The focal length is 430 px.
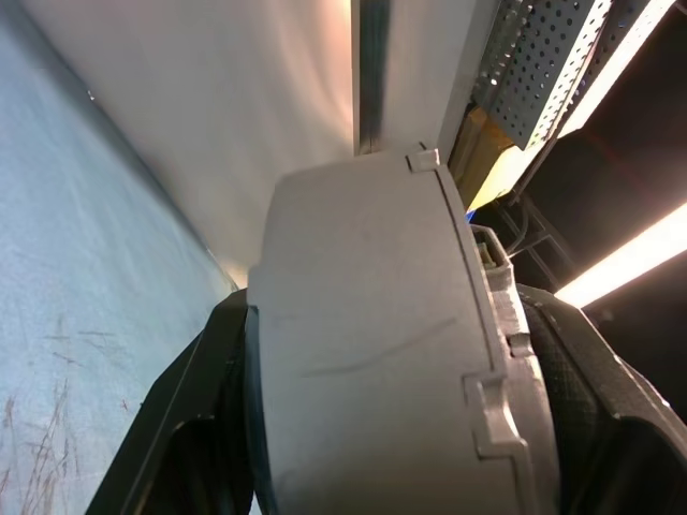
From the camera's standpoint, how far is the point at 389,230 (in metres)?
0.07

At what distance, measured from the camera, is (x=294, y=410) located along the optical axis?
0.06m

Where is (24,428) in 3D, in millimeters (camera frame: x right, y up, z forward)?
(-130, -68, 168)

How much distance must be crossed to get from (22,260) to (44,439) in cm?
10.1

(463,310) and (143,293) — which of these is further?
(143,293)

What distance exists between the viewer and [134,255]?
399 mm

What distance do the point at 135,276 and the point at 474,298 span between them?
0.37 metres

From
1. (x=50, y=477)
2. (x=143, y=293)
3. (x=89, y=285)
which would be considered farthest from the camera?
(x=143, y=293)

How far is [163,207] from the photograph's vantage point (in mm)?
622

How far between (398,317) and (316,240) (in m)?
0.02

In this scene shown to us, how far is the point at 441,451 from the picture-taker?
2.35 inches

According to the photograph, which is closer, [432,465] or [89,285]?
[432,465]

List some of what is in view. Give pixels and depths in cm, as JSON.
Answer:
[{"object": "grey housing", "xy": [376, 353], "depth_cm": 6.3}]

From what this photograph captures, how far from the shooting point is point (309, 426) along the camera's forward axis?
61 millimetres

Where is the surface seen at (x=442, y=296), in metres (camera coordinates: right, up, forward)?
(0.015, -0.006, 0.065)

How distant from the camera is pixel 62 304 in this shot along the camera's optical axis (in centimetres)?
23.8

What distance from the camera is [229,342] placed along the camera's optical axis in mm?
70
